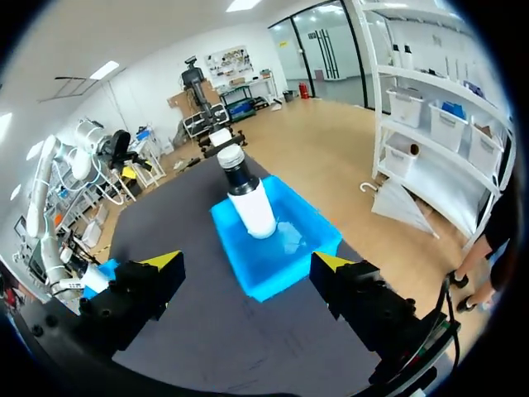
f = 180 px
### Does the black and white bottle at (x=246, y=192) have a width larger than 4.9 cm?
yes

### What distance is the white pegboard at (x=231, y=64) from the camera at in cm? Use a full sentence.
The estimated depth of the white pegboard at (x=231, y=64) from the camera is 346.5 cm.

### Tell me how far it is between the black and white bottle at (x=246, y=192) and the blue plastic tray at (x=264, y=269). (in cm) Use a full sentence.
distance from the black and white bottle at (x=246, y=192) to the blue plastic tray at (x=264, y=269) is roughly 15.3 cm

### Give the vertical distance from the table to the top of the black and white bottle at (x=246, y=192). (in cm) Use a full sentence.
The top of the black and white bottle at (x=246, y=192) is 19.8 cm above the table.

